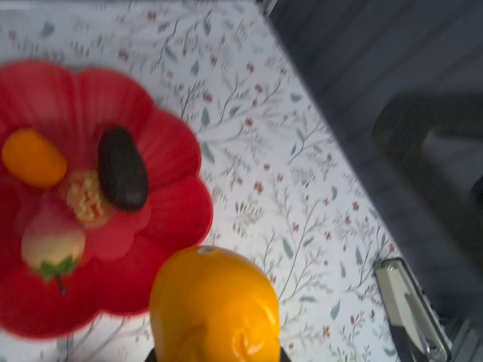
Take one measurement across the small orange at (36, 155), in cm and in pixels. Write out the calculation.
True span ≈ 4.2 cm
Edge pixels: (20, 179), (48, 140)
Apparent span = sqrt((48 - 20)^2 + (179 - 140)^2) = 48 px
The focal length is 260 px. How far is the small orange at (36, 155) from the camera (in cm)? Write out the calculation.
Distance from the camera = focal length * true span / apparent span = 260 * 4.2 / 48 = 22.8 cm
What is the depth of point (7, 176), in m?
0.256
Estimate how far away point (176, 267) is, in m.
0.081
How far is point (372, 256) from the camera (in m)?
0.440
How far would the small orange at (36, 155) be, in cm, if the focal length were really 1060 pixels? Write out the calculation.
Distance from the camera = focal length * true span / apparent span = 1060 * 4.2 / 48 = 92.8 cm
